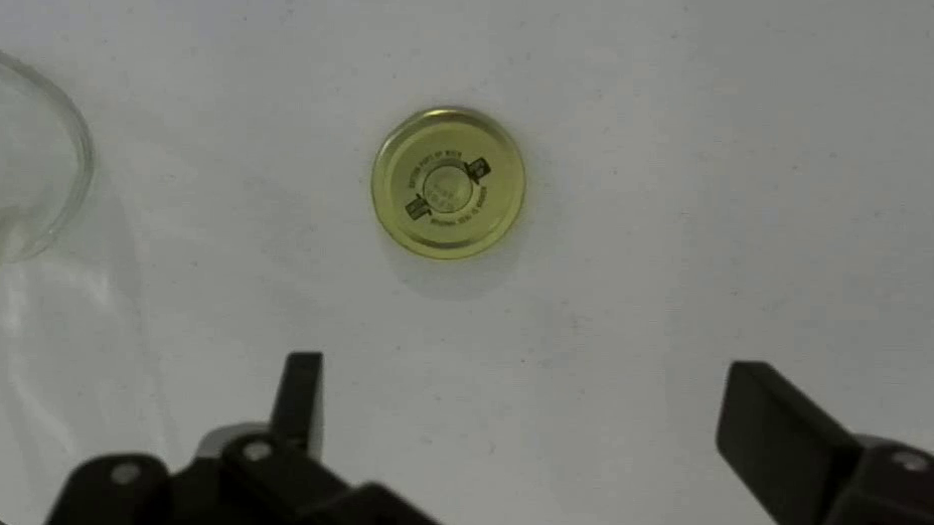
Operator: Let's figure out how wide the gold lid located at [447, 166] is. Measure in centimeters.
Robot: 6.4 cm
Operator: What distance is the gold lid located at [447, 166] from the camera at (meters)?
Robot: 0.308 m
